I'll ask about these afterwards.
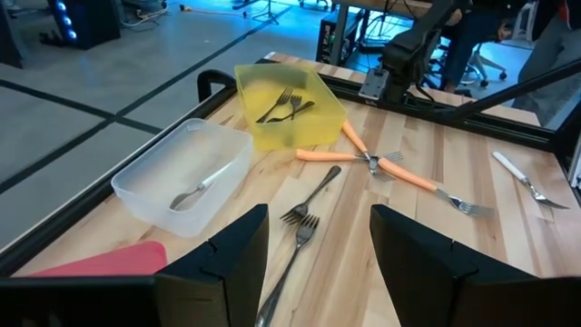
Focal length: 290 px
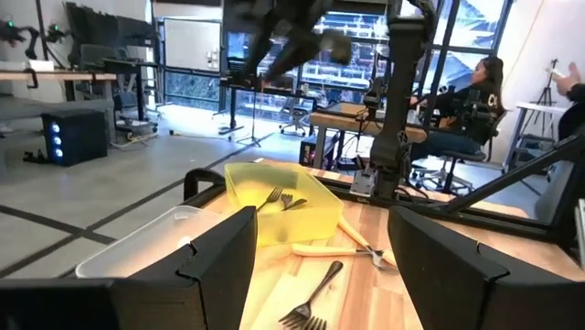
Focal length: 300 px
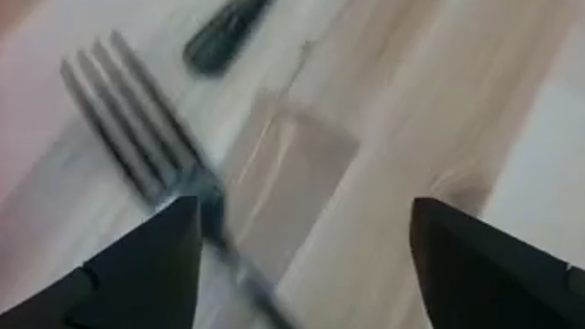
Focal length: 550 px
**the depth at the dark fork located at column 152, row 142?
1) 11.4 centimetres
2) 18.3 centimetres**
2) 18.3 centimetres

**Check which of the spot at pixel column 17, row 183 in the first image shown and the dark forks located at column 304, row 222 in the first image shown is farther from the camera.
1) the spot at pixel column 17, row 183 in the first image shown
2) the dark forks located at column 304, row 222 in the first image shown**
1) the spot at pixel column 17, row 183 in the first image shown

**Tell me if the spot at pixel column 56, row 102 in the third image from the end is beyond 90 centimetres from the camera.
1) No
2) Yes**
2) Yes

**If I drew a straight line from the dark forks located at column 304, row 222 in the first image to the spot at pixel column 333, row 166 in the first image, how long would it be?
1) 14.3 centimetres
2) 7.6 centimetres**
1) 14.3 centimetres

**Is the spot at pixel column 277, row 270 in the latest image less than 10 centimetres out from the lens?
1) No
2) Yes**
1) No

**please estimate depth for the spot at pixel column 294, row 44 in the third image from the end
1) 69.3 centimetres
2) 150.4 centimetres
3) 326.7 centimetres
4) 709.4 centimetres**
3) 326.7 centimetres

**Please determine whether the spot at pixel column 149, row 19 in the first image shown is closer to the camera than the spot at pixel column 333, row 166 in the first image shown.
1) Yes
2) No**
2) No

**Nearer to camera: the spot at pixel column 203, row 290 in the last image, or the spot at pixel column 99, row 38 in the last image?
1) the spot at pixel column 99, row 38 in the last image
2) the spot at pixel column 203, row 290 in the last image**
2) the spot at pixel column 203, row 290 in the last image

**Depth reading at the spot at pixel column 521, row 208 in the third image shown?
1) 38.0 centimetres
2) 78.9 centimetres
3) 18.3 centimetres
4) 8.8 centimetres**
3) 18.3 centimetres

